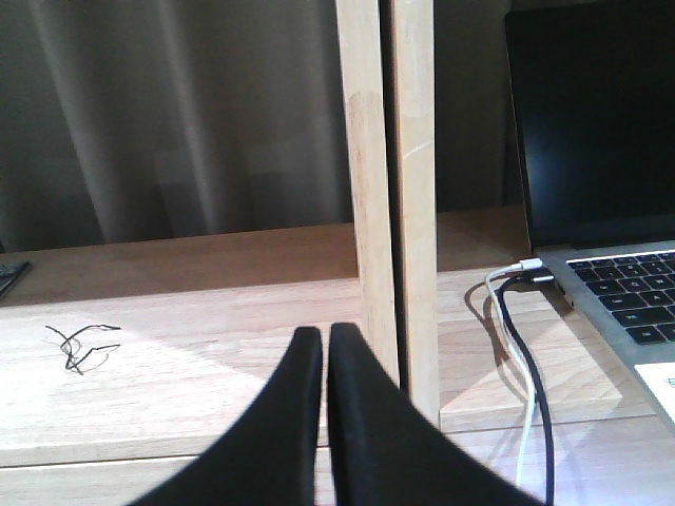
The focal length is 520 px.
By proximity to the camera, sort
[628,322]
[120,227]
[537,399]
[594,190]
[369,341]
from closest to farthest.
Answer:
1. [369,341]
2. [537,399]
3. [628,322]
4. [594,190]
5. [120,227]

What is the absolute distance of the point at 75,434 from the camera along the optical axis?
0.34 metres

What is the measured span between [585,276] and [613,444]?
13.3 centimetres

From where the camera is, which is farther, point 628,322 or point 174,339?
point 174,339

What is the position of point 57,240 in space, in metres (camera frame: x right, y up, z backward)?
(-0.352, -0.013, -0.694)

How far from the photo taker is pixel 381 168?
0.845 ft

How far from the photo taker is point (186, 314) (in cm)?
45.6

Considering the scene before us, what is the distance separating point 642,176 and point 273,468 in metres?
0.50

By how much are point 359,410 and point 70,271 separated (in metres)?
0.56

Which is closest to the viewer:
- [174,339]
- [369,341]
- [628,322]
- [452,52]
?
[369,341]

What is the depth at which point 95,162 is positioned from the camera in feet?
2.14

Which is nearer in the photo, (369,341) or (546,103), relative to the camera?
(369,341)

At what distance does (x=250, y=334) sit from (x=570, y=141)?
1.077 ft

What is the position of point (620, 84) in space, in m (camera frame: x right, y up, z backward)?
(0.264, 0.131, -0.471)

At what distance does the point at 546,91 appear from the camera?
1.555 feet

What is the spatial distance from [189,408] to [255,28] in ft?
1.39

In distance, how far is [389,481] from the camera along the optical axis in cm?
6.2

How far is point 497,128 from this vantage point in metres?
0.62

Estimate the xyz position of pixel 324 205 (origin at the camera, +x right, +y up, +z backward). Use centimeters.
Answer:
(-0.1, 3.4, -67.7)

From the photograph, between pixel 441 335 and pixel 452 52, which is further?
pixel 452 52

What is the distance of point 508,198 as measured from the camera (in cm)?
65.4

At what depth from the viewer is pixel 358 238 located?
10.87 inches

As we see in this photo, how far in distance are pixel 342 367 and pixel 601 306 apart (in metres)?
0.35
